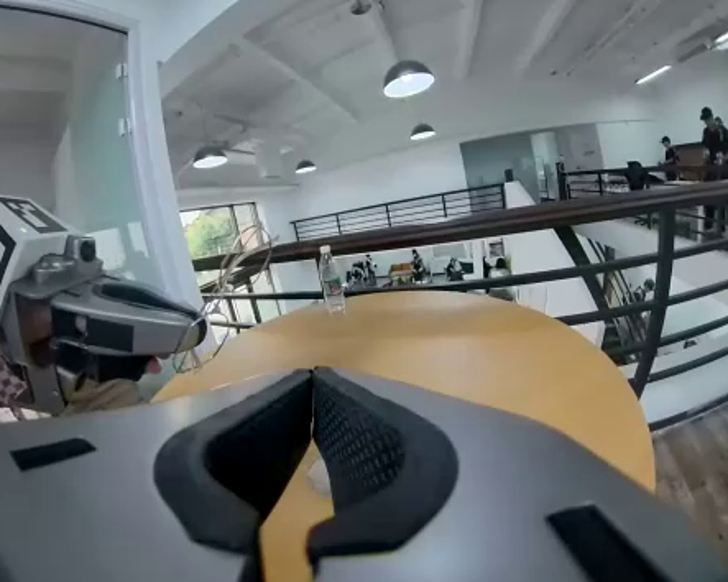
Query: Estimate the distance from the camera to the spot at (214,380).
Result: I'd say 0.54 m.
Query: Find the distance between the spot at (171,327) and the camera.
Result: Around 0.14 m.
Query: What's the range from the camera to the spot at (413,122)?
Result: 4.92 m, roughly.
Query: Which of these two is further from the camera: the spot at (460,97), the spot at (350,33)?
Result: The spot at (460,97) sits farther back.
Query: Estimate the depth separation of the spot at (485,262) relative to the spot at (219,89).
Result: The spot at (485,262) is farther by 3.80 m.
